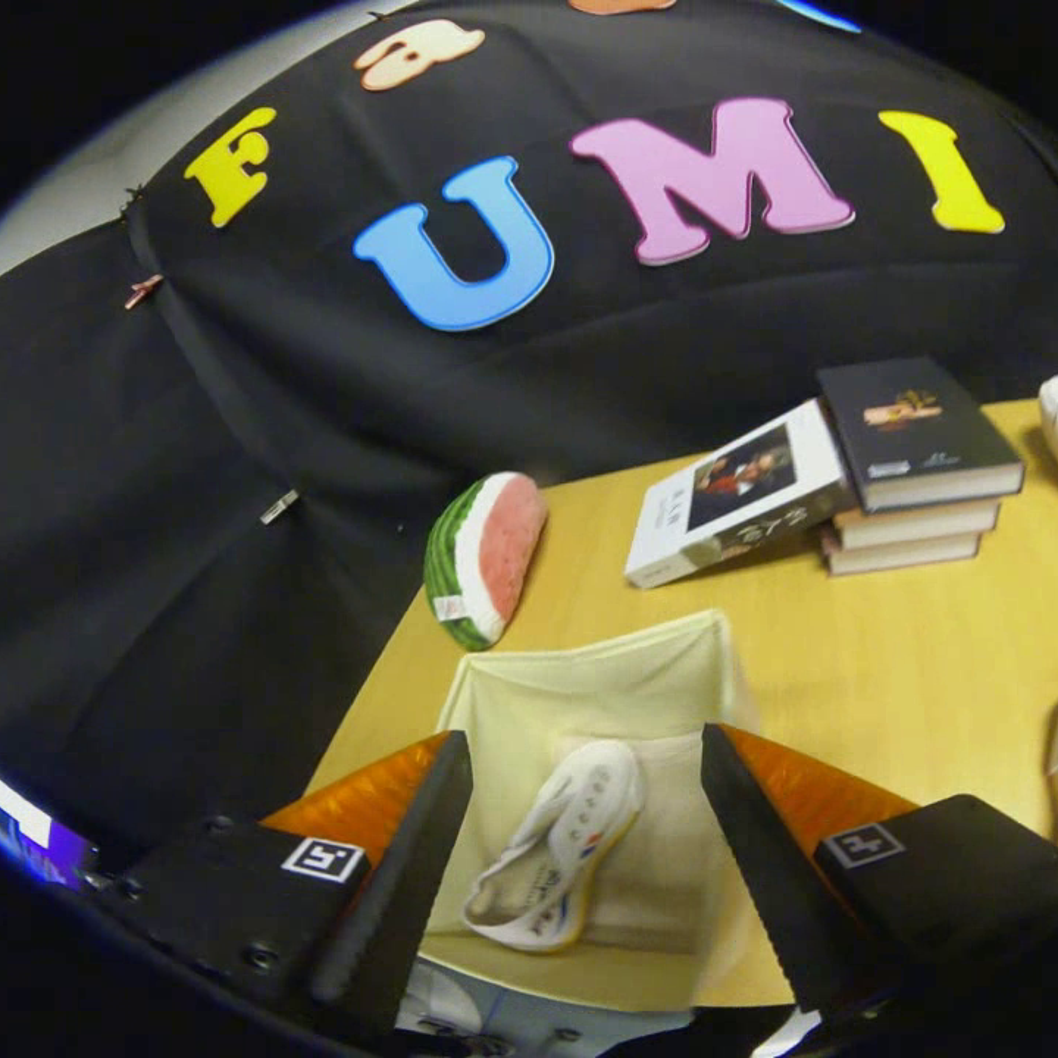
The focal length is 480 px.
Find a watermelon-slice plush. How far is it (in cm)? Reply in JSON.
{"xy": [484, 538], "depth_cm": 57.8}
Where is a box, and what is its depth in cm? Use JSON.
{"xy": [634, 688], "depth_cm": 32.6}
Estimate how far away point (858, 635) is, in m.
0.390
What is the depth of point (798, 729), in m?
0.351
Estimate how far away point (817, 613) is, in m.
0.431
